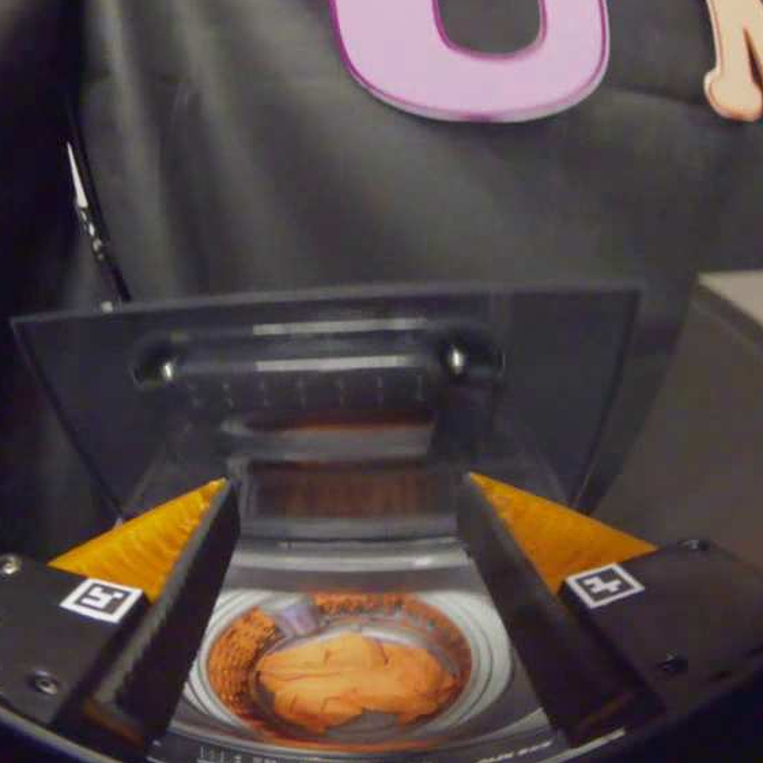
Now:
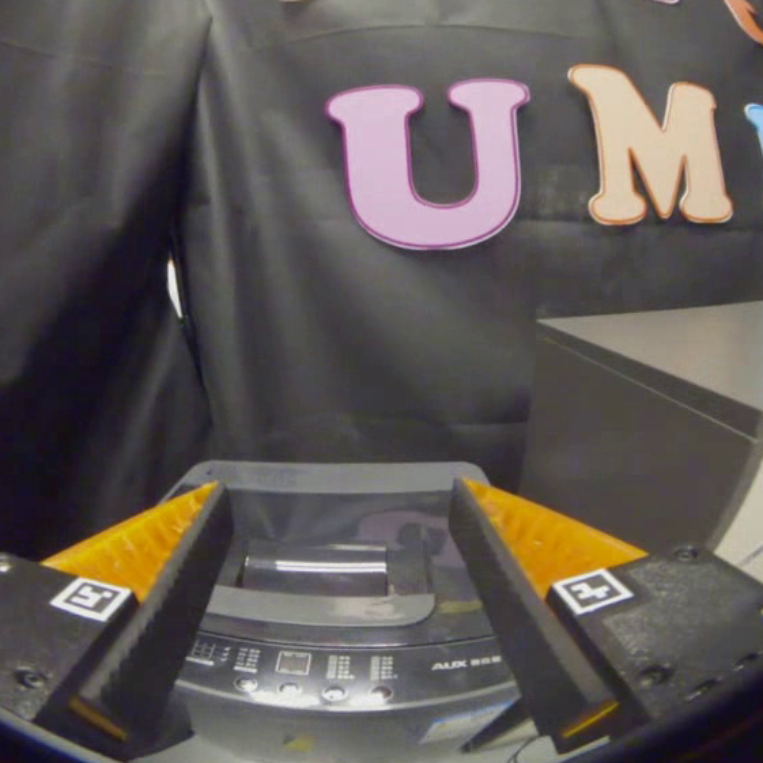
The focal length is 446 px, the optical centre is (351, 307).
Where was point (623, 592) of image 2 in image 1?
on the gripper
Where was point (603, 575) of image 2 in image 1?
on the gripper
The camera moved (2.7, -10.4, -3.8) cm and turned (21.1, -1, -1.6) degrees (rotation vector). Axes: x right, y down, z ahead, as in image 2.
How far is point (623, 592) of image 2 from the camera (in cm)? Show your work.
Match in image 1: it moves with the camera, so can't triangulate
Depth by eye ≈ 5.7 cm
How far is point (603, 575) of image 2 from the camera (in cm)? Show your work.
Match in image 1: it moves with the camera, so can't triangulate
Depth by eye ≈ 6.5 cm
